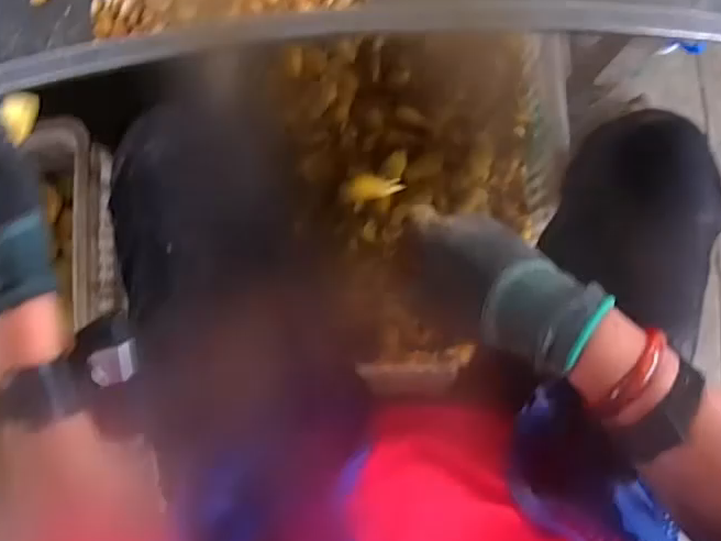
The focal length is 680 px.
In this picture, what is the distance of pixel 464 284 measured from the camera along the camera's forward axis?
0.393m

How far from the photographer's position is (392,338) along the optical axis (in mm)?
797

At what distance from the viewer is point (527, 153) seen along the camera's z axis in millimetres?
767

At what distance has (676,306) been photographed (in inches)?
17.76

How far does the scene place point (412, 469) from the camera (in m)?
0.363

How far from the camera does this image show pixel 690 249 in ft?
1.481

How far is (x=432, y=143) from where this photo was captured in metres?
0.747

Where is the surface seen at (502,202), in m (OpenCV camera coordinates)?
(0.166, -0.082, 0.786)

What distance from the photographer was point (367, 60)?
0.749m

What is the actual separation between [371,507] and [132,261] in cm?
28.0

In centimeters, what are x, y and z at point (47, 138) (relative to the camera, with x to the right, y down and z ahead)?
(-34.6, -15.1, 67.9)

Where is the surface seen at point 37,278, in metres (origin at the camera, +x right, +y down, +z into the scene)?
(-0.193, -0.001, 0.371)

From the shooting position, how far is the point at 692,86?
2.990ft
